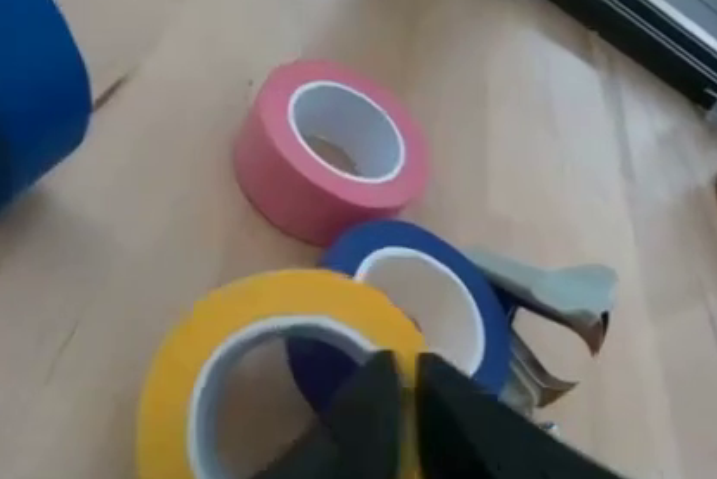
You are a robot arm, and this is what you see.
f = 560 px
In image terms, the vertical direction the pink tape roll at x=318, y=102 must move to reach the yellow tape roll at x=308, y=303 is down.
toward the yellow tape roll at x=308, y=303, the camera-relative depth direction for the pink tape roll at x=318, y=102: closer
